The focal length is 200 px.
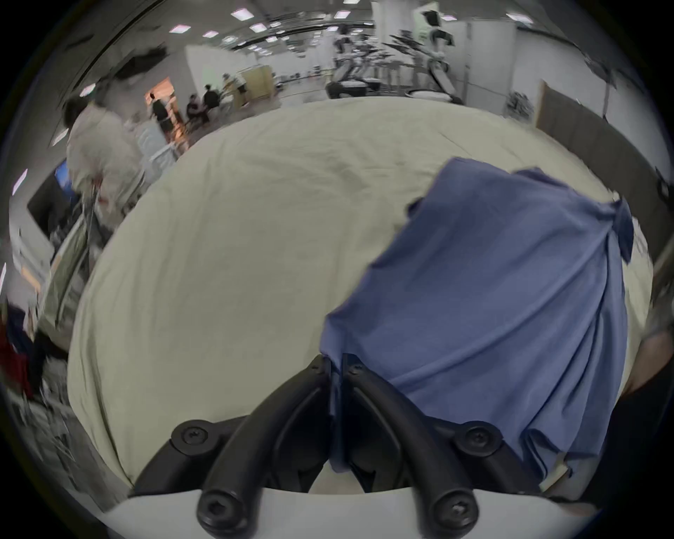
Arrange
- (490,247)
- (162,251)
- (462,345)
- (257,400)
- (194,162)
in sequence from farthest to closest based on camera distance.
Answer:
(194,162) > (162,251) > (490,247) > (462,345) > (257,400)

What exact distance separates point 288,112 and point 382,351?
83.0 centimetres

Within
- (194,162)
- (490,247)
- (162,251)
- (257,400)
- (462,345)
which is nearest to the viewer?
(257,400)

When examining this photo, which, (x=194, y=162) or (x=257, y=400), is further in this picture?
(x=194, y=162)

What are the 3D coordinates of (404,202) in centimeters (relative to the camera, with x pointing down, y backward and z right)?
(-7.2, -19.5, 7.1)

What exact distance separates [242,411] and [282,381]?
0.038 meters

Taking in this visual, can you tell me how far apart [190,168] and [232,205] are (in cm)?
36.3

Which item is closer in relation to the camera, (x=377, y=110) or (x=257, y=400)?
(x=257, y=400)

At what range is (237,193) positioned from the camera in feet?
0.827

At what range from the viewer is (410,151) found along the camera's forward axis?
271 millimetres

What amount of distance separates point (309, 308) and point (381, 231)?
0.092 metres

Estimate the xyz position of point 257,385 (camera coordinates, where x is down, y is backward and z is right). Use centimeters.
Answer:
(7.7, -11.2, -5.4)

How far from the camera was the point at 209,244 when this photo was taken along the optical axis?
19.8 centimetres

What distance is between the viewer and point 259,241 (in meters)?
0.186

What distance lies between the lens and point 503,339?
123mm

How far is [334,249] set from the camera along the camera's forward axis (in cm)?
16.8

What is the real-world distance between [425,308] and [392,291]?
3.2 cm

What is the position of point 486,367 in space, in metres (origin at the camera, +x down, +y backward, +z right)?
(0.076, -0.116, 0.116)

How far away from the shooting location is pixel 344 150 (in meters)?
0.288

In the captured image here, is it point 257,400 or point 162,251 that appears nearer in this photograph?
point 257,400

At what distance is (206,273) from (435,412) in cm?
23.2

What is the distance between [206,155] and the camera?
0.432 meters

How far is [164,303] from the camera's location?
0.160 meters
